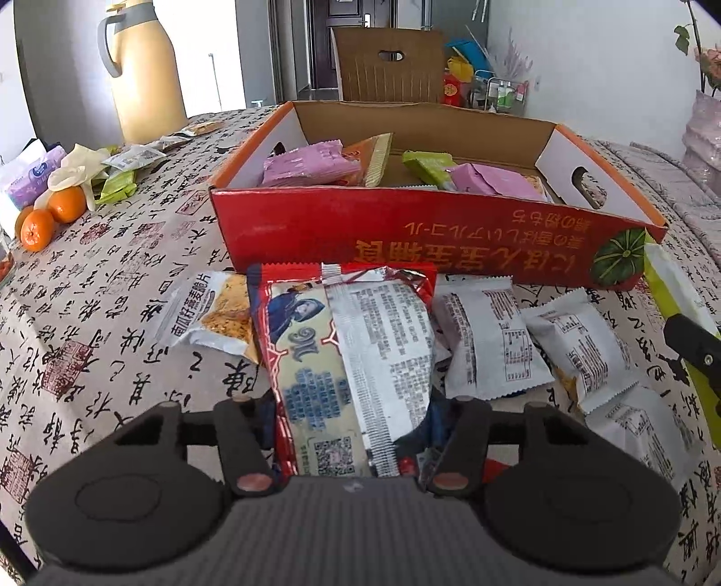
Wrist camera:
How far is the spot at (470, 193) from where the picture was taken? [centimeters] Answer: It's 16.8 cm away.
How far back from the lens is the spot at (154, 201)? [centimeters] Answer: Maybe 32.4 cm.
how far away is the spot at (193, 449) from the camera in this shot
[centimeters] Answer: The camera is 14.3 cm from the spot at (193, 449).
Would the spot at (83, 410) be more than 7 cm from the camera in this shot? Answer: yes
